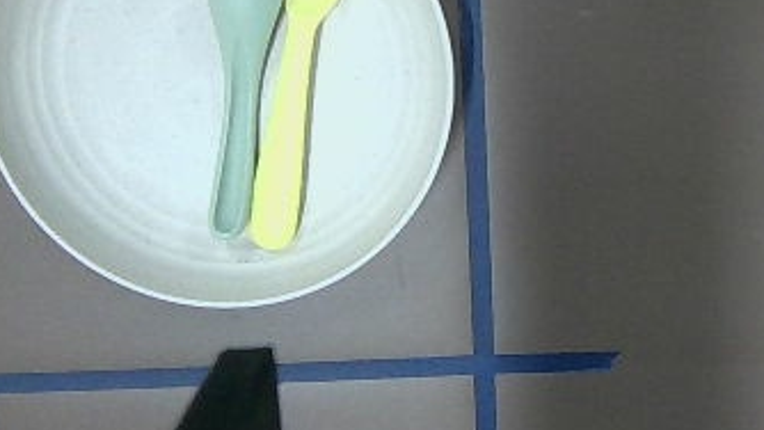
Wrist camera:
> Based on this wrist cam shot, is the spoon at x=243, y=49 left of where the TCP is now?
Yes
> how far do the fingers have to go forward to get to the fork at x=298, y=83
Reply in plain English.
Measured along the approach axis, the fingertips are short of the fork at x=298, y=83 by 11.8 inches.
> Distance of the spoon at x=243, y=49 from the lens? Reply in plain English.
The photo places the spoon at x=243, y=49 at a depth of 18.1 inches.
